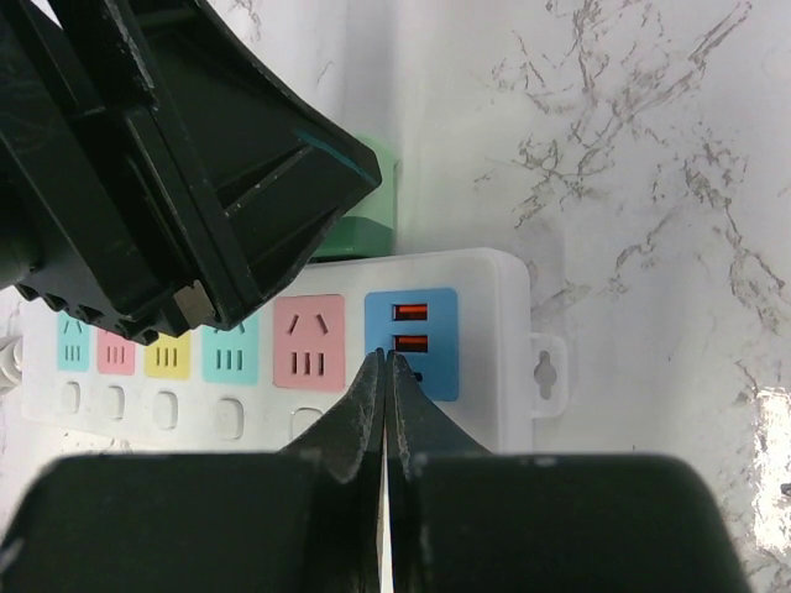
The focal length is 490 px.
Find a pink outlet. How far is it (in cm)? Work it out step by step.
Location: (309, 321)
Endpoints: (308, 297), (308, 388)
Apparent span = 388 − 297 = 91 px
True span ≈ 3.2 cm
Distance from the camera = focal length × true span ÷ apparent span = 490 × 3.2 ÷ 91 = 17.2 cm
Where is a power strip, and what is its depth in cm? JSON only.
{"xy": [245, 388], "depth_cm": 18.8}
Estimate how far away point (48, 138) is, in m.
0.08
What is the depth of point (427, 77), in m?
0.19
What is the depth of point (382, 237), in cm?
18.1
